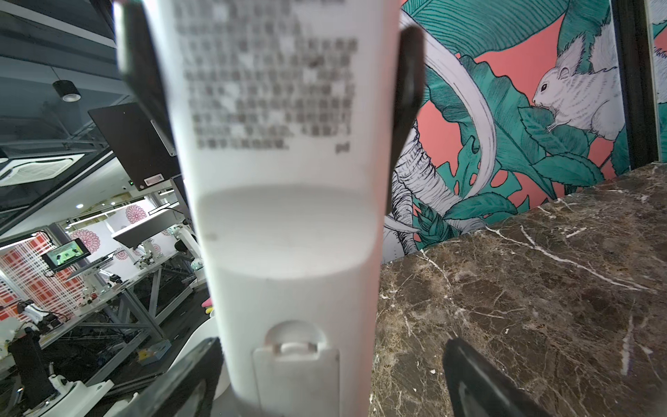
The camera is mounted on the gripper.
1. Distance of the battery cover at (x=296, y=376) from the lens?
2.7 in
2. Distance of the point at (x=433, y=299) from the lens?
18.2 in
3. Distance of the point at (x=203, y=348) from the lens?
3.2 in
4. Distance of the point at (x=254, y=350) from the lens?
2.6 in
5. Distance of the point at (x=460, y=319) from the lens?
15.6 in
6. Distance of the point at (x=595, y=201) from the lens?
19.1 in
